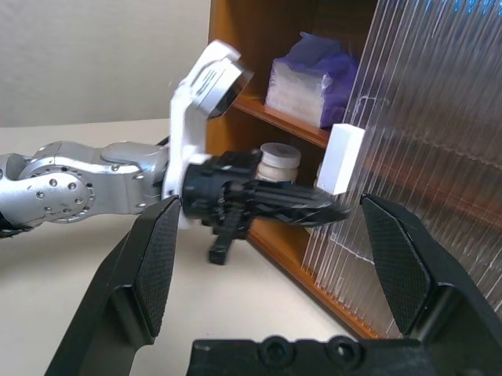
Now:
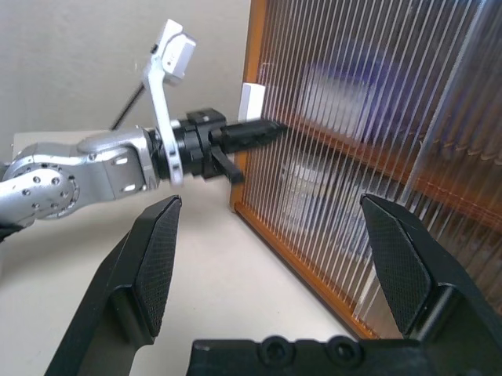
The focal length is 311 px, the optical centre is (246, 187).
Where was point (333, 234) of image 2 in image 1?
hidden
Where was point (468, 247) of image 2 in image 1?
hidden
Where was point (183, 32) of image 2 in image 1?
moved
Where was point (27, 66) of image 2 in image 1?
out of view
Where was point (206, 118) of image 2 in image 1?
moved
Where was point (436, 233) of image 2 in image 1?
hidden
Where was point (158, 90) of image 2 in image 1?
moved
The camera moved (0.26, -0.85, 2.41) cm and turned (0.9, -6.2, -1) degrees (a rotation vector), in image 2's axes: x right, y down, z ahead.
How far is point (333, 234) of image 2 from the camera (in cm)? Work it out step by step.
Same point in image 1: hidden, so can't triangulate
Depth by eye ≈ 28.9 cm
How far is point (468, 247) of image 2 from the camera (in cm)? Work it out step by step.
Same point in image 1: hidden, so can't triangulate
Depth by eye ≈ 19.4 cm
